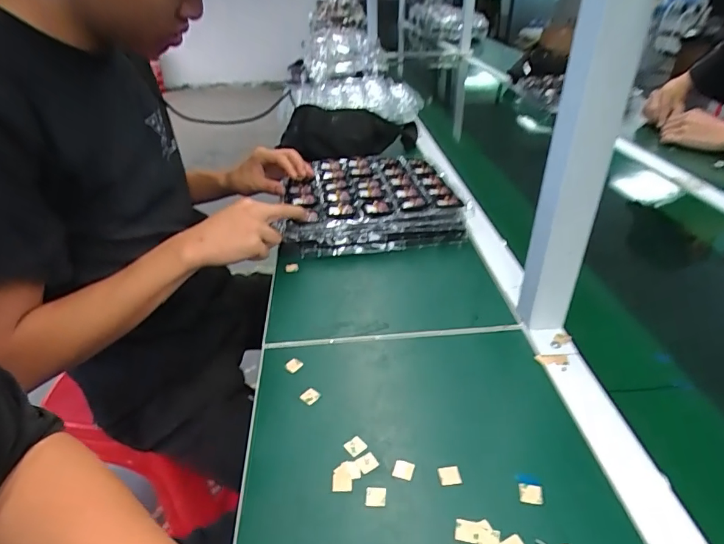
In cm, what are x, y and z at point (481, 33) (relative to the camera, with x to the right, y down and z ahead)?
(58.6, -117.1, 225.7)

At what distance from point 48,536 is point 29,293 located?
33.1 cm

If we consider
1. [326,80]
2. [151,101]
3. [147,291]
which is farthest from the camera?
[326,80]

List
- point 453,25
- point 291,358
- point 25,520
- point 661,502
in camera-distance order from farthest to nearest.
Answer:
point 453,25 > point 291,358 > point 661,502 > point 25,520

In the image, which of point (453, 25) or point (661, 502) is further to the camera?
point (453, 25)

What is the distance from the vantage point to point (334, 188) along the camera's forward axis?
2.410 feet

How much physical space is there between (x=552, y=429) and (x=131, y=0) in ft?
2.032

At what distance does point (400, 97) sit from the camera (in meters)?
1.163

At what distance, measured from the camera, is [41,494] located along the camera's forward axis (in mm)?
292

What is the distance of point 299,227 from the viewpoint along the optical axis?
65.9 centimetres

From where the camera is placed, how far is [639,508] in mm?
348

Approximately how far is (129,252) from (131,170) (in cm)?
10.9

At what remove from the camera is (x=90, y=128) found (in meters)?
0.541

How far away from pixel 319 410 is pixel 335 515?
10.6 cm

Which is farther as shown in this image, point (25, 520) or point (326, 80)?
point (326, 80)

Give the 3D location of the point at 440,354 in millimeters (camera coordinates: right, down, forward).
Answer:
(86, 90, 503)

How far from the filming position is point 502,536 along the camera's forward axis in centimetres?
33.7

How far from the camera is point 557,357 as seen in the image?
0.483 m

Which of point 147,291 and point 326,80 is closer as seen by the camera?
point 147,291

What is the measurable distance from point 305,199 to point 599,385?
1.551ft

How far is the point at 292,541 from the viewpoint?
0.337 meters

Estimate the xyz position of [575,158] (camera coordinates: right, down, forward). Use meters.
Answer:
(0.197, -0.104, 0.423)

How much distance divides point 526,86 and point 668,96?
41.3cm
